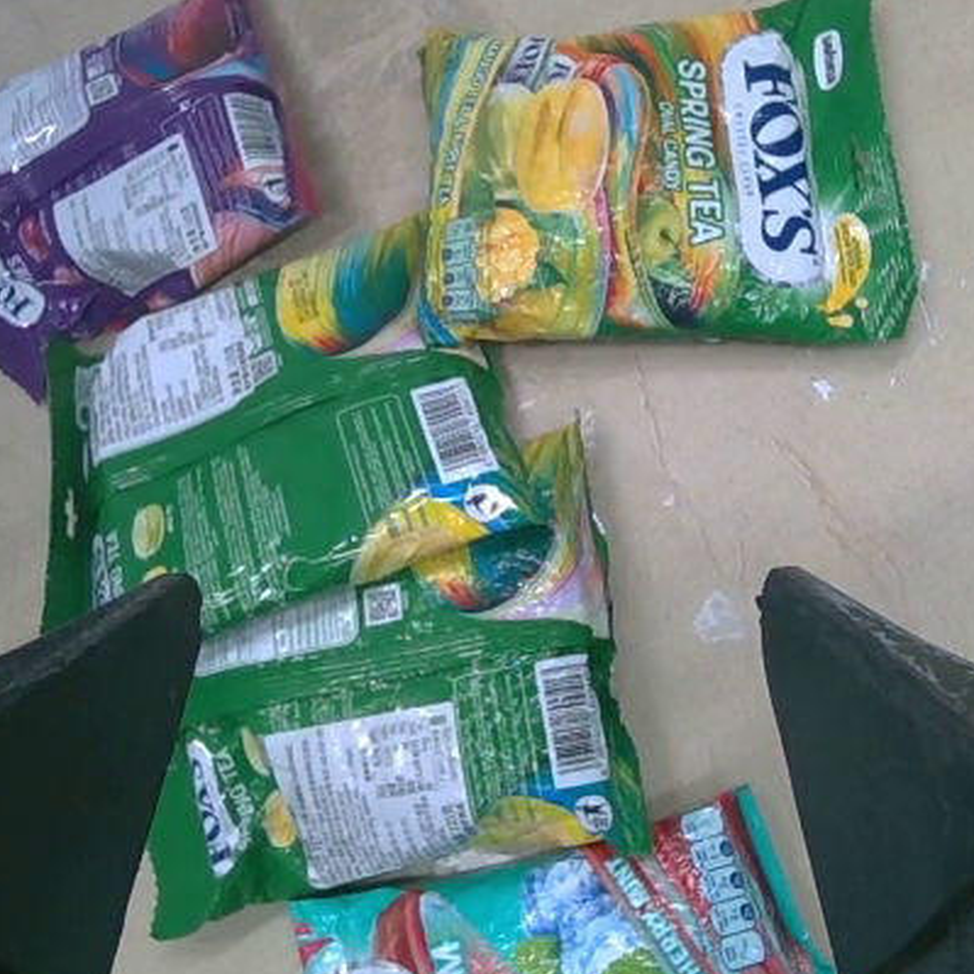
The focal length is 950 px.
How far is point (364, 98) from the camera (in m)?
0.378
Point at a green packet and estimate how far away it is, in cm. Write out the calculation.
Location: (667, 179)
Edge pixels: (430, 219), (891, 152)
Size in pixels = √((891 - 430)² + (219 - 152)²) = 466 px
Physical size ≈ 15.5 cm
Distance = focal length · physical size / size in pixels = 950 · 15.5 / 466 = 31.6 cm
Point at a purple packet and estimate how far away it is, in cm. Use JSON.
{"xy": [103, 186], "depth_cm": 35.3}
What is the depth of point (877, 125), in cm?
31.5
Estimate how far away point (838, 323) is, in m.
0.310
